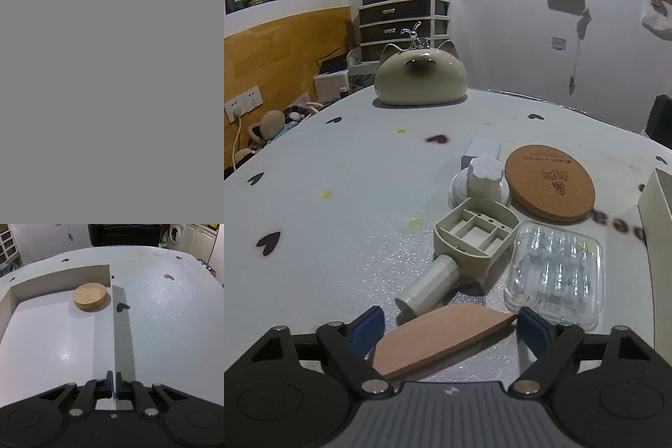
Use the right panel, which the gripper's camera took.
Straight-line distance, the beige cat-shaped pot near [420, 78] to the round cork coaster near [549, 181]? Answer in a sentence. -> A straight line from the beige cat-shaped pot near [420, 78] to the round cork coaster near [549, 181] would be 30.2 centimetres long.
Say the depth of the white cylinder near [481, 182]. Answer in a sentence. -> Measured from the camera, the white cylinder near [481, 182] is 20.1 centimetres away.
Depth reading at the beige cat-shaped pot near [420, 78]? Answer in a sentence. -> The distance from the camera to the beige cat-shaped pot near [420, 78] is 39.4 centimetres.
Tell me how far into the scene the round cork coaster near [549, 181] sits, measured from the camera. Answer in a sentence. -> The range from the camera to the round cork coaster near [549, 181] is 23.4 centimetres.
Along the viewing direction, how far away is the spot at pixel [286, 112]? Answer in a sentence. -> The depth at the spot at pixel [286, 112] is 86.6 centimetres.
